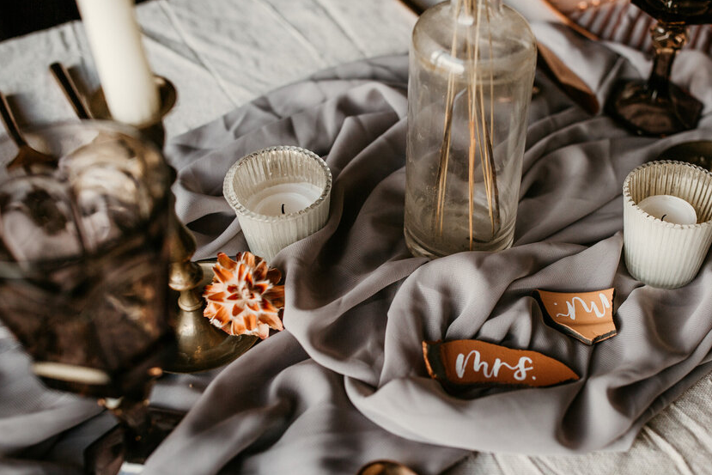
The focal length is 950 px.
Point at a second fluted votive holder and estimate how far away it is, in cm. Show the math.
Location: (670, 221)
Opposite edges: (654, 285), (685, 163)
Size in pixels = √((685 − 654)² + (285 − 163)²) = 126 px
Actual size ≈ 7.5 cm
Depth = focal length × actual size / size in pixels = 950 × 7.5 / 126 = 56.5 cm
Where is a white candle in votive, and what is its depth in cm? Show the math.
Location: (284, 198)
Opposite edges: (245, 205), (322, 190)
Size in pixels = √((322 − 245)² + (205 − 190)²) = 78 px
Actual size ≈ 4.7 cm
Depth = focal length × actual size / size in pixels = 950 × 4.7 / 78 = 57.2 cm
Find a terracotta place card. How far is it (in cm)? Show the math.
Location: (491, 365)
Opposite edges: (423, 356), (578, 377)
Size in pixels = √((578 − 423)² + (377 − 356)²) = 156 px
Actual size ≈ 8.5 cm
Depth = focal length × actual size / size in pixels = 950 × 8.5 / 156 = 51.8 cm
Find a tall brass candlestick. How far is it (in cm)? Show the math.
Location: (185, 273)
Opposite edges: (156, 77), (210, 368)
Size in pixels = √((210 − 156)² + (368 − 77)²) = 296 px
Actual size ≈ 16.2 cm
Depth = focal length × actual size / size in pixels = 950 × 16.2 / 296 = 52.0 cm
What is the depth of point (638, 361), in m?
0.517
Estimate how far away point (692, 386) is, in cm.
53.2
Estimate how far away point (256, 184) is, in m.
0.567
